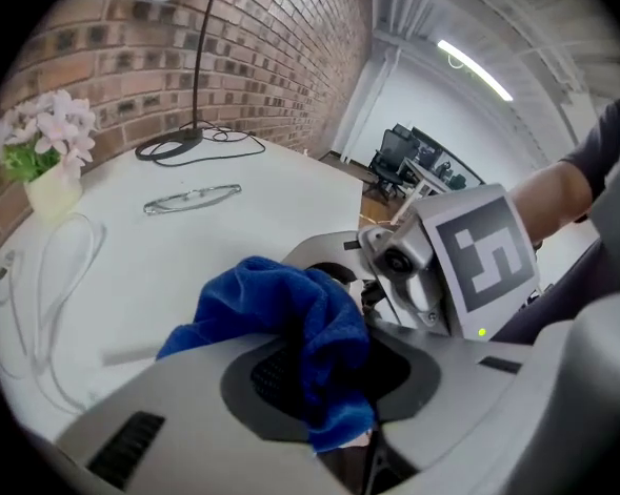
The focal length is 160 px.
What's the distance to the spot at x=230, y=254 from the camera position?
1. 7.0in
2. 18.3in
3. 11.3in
1
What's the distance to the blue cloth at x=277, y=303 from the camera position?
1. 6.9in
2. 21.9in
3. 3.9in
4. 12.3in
3
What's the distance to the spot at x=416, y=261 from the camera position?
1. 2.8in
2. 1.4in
1
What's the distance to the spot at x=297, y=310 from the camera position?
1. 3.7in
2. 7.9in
1
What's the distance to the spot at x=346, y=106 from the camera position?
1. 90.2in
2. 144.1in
1
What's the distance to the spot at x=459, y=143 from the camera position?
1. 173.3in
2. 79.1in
2
